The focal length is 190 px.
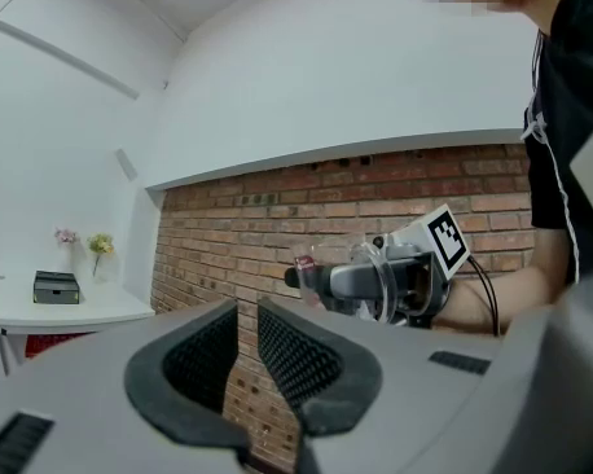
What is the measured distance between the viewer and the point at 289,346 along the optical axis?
0.298 feet

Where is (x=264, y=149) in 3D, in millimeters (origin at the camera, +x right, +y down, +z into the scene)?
(-108, -319, 660)

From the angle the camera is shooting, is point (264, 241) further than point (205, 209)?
No

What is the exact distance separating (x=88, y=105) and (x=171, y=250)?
3.720ft

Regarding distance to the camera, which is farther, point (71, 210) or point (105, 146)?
point (105, 146)

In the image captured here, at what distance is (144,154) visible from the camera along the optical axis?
948mm

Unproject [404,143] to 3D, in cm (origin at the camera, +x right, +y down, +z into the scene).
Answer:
(33.6, -26.6, 53.2)

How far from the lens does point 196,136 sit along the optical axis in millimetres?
817

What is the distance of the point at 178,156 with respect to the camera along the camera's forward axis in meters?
0.858

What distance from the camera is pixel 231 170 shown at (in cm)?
75.2

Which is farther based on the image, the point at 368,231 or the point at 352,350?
the point at 368,231

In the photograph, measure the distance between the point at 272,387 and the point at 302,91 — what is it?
3.818 ft

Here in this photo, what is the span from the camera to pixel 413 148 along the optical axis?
55.6cm

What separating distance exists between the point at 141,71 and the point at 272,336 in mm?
1830

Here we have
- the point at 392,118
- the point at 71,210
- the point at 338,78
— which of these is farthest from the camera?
the point at 71,210

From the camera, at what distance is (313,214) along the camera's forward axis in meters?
0.722

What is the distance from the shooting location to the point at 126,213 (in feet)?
3.115

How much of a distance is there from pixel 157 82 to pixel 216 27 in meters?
0.671

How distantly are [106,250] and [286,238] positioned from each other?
102.9 cm

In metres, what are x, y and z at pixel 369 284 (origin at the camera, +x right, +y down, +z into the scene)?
(0.059, 0.038, 0.160)

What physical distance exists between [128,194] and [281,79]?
1175 millimetres

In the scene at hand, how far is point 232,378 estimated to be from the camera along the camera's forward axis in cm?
77.3

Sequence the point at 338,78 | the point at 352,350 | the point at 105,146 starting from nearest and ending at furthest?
the point at 352,350, the point at 338,78, the point at 105,146
